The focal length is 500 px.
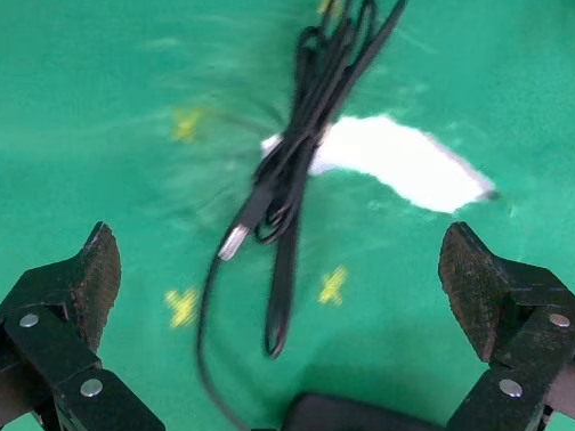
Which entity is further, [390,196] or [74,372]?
[390,196]

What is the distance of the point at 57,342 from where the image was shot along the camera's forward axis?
0.089m

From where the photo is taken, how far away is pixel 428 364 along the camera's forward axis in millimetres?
245

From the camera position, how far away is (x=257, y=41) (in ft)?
0.768

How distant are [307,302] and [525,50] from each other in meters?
0.177

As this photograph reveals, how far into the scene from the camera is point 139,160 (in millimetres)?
217

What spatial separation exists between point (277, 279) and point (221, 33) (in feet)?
0.386

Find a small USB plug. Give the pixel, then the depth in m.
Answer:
(234, 240), 0.221 m

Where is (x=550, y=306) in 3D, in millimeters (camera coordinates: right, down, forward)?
(54, 19, 108)

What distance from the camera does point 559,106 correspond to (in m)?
0.274

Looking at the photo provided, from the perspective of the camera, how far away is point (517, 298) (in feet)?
0.371

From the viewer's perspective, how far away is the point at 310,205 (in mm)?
237

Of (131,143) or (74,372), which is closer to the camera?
(74,372)

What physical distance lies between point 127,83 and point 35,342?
0.156m

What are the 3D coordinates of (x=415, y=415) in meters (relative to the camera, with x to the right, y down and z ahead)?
(0.060, 0.094, 0.241)

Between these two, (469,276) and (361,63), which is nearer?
(469,276)

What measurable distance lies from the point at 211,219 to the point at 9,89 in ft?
0.345

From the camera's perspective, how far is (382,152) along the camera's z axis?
24.8 centimetres
